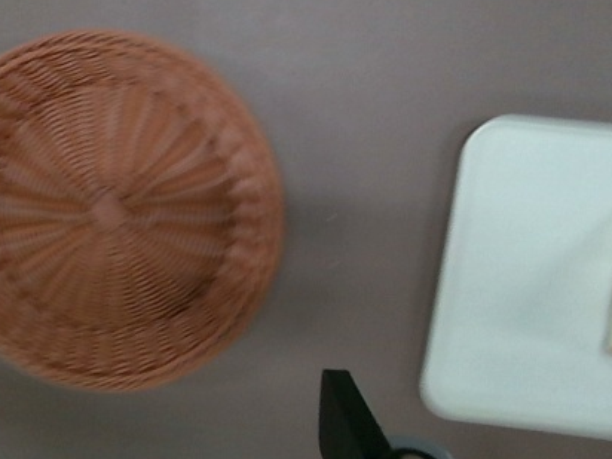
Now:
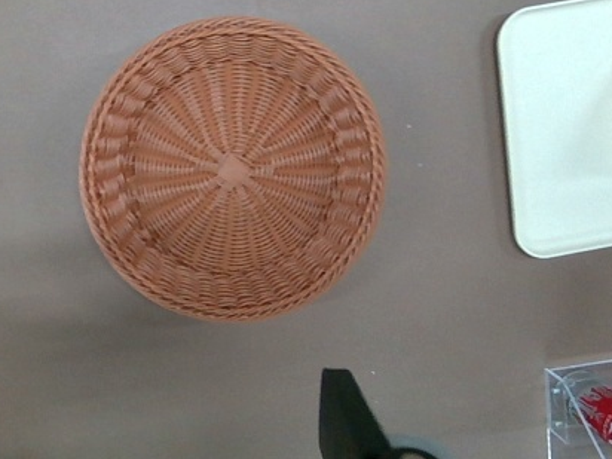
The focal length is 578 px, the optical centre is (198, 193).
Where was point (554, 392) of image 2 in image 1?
out of view
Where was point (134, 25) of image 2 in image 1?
[43, 15]
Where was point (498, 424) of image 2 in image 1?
out of view
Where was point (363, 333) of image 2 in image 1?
[217, 434]
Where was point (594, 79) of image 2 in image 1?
[572, 225]
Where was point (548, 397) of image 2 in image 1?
out of view
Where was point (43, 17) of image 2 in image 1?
out of view
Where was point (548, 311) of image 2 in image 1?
out of view
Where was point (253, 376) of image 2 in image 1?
[83, 442]
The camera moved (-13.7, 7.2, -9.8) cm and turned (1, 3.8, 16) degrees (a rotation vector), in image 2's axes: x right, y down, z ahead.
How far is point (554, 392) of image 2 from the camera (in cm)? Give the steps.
In image 1: out of view, so can't triangulate
Estimated depth ≈ 65.1 cm
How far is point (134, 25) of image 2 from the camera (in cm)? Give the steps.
In image 1: (43, 15)
Lens distortion: small
Corrected for the turn = (43, 15) rotated by (-1, -3.8, -16) degrees = (-41, 78)
Shift in x = -41 - 134 = -175 px
Pixels from centre = -41 - 198 = -239 px
Depth = (focal length * move right - pixels from centre * move ahead) / shift = (578 * (-13.7) - (-239) * (-9.8)) / (-175) = (-7918.6 - 2342.2) / (-175) = -10260.8 / (-175) = 58.6 cm
